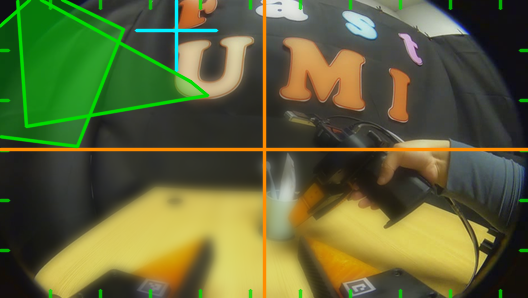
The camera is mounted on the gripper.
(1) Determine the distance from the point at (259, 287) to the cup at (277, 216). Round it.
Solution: Approximately 19 centimetres.
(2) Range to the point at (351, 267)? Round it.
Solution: Approximately 9 centimetres.
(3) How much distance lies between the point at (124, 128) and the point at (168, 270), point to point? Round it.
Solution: Approximately 67 centimetres.
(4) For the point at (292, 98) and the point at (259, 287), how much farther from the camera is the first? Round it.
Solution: Approximately 47 centimetres.
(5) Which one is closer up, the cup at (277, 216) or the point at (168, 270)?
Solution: The point at (168, 270).
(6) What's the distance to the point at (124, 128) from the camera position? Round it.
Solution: Approximately 53 centimetres.
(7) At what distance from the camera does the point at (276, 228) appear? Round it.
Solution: Approximately 37 centimetres.
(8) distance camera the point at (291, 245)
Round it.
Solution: Approximately 34 centimetres.
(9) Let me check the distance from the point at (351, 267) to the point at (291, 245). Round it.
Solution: Approximately 29 centimetres.
